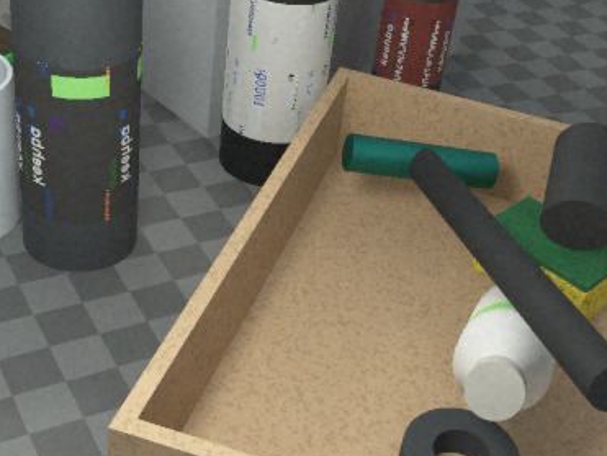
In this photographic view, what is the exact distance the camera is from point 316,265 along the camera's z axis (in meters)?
0.731

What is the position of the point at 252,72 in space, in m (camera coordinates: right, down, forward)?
(-0.036, -0.110, 0.753)

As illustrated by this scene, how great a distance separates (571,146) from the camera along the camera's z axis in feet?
2.336

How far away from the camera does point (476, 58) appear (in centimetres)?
102.2

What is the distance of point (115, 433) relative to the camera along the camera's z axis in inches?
19.73

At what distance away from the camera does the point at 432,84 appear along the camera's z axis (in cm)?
88.2

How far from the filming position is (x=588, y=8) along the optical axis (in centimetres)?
114.9

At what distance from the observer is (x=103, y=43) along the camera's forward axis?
2.001 feet

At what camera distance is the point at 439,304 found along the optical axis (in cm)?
71.2

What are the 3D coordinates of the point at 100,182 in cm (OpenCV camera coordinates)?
(-12.6, -2.8, 66.5)

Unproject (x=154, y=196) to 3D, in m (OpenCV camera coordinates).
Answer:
(-0.108, -0.023, 0.780)

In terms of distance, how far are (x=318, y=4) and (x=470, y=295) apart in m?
0.224

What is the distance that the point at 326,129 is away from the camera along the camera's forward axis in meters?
0.776

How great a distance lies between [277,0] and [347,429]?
29.1 cm

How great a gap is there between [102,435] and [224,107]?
0.292 metres
